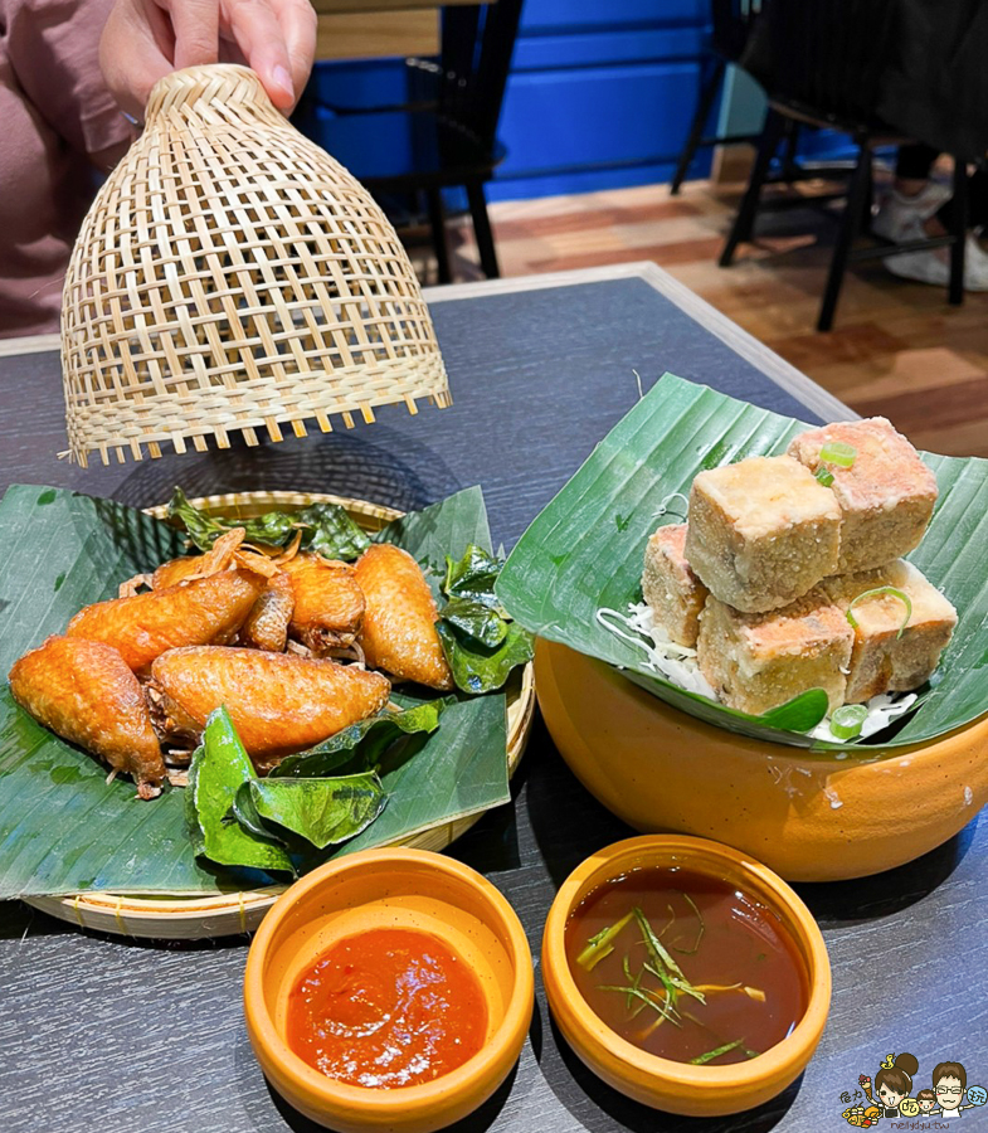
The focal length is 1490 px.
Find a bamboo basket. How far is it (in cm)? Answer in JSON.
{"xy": [258, 900], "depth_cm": 47.8}
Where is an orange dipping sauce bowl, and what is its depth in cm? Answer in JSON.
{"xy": [667, 1071], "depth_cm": 42.3}
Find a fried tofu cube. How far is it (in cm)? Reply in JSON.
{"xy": [762, 533], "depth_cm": 46.9}
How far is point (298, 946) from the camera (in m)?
0.461
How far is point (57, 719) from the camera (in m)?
0.537
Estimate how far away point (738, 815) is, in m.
0.482
